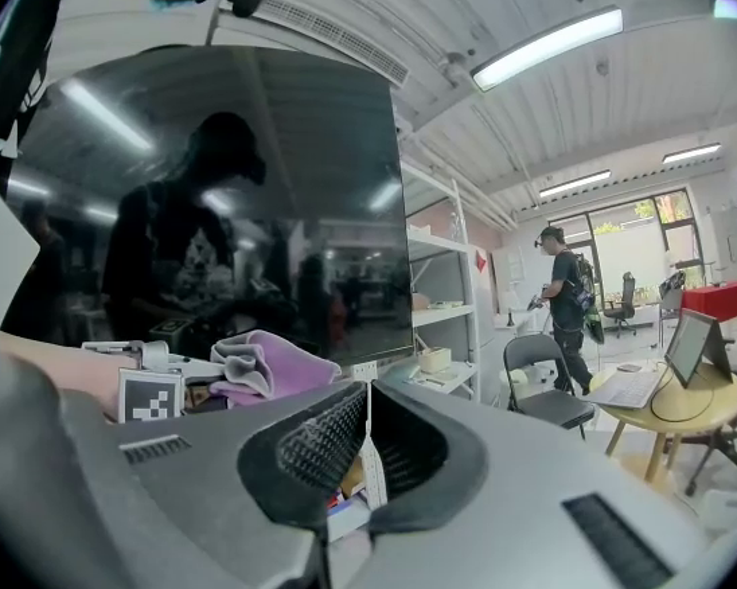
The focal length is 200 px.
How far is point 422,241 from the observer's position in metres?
1.12

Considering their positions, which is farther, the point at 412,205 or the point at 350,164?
the point at 412,205

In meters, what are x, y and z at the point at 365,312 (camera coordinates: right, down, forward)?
(-0.006, 0.033, 0.364)

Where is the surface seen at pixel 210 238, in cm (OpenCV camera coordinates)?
(-23.9, -8.1, 25.4)

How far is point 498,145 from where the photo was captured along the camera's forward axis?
6.541 ft

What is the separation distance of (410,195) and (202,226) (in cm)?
146.9

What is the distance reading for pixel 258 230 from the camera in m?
0.29

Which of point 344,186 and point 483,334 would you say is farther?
point 483,334

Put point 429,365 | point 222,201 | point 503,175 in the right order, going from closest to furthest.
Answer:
point 222,201
point 429,365
point 503,175

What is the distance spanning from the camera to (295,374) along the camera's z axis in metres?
0.28

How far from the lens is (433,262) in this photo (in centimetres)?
172.7

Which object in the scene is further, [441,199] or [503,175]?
[503,175]

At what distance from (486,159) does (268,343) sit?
10.982 feet

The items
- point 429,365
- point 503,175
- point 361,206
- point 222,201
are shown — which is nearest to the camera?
point 222,201

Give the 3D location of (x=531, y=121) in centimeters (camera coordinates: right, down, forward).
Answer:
(195.8, -202.5, 153.0)

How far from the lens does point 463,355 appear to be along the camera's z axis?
1566 mm

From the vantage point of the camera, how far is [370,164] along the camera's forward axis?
36.8 cm

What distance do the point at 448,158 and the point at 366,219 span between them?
9.095 feet

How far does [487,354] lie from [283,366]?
187.5 cm

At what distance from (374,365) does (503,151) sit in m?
3.15

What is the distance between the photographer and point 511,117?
1.54m

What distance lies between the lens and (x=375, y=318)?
1.225ft

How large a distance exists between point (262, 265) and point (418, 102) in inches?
89.78
